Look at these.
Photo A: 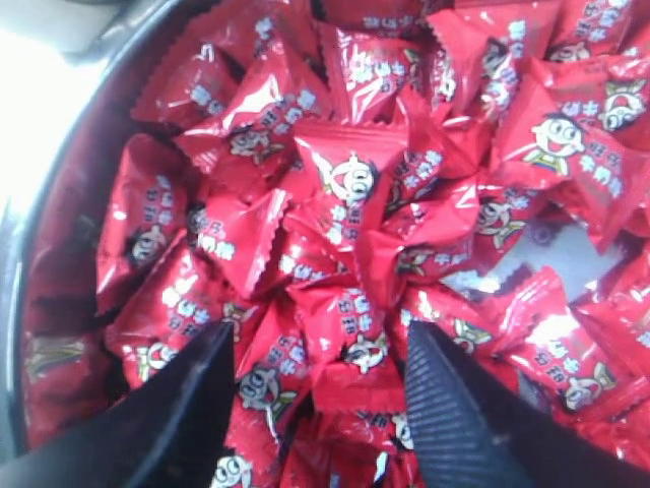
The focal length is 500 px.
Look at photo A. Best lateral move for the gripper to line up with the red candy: left.
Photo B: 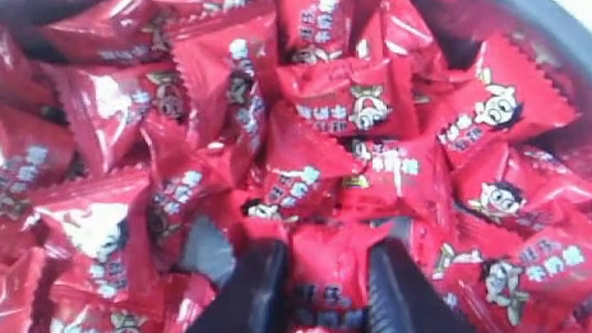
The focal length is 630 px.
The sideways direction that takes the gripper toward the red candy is left.
